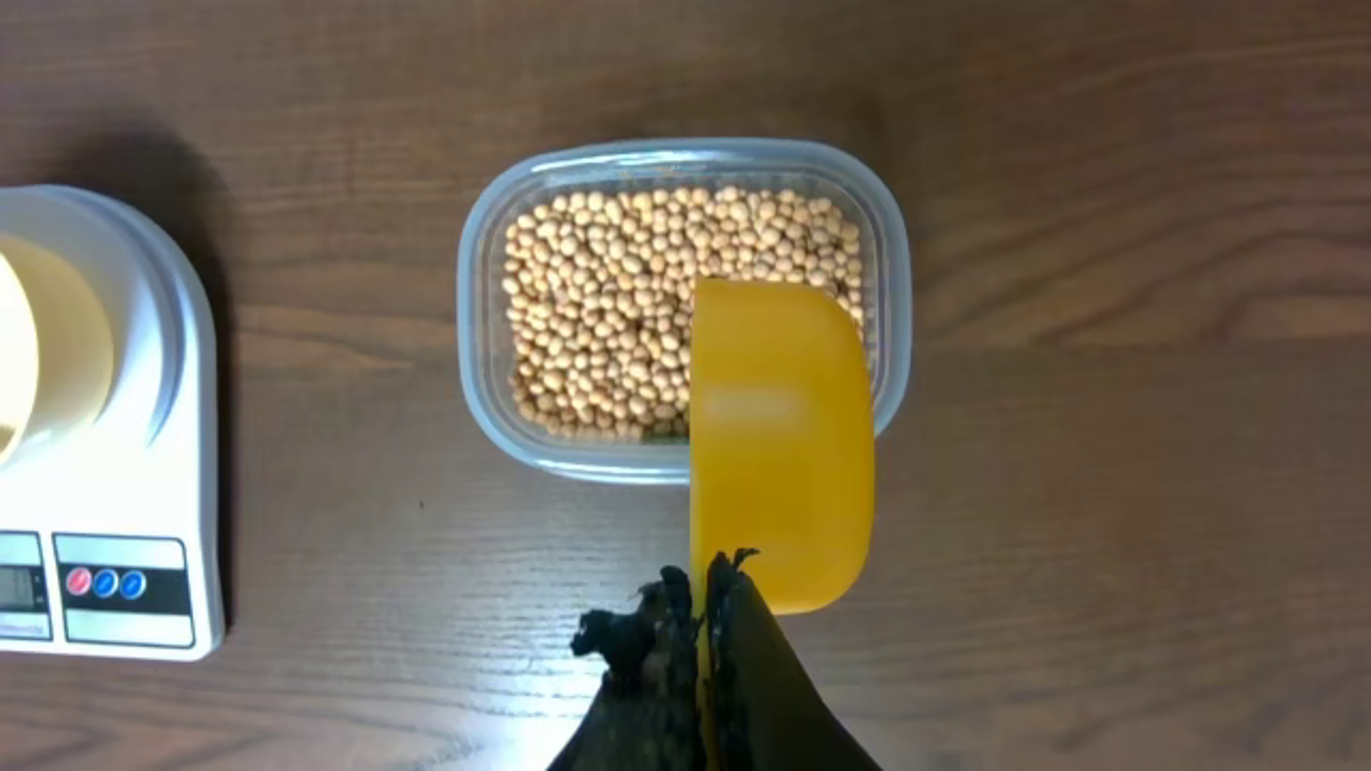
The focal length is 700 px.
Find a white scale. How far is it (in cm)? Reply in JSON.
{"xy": [112, 495], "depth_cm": 32.0}
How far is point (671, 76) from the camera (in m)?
0.315
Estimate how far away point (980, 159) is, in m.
0.304
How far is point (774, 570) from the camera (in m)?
0.113
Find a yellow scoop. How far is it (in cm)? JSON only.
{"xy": [782, 431], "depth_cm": 11.0}
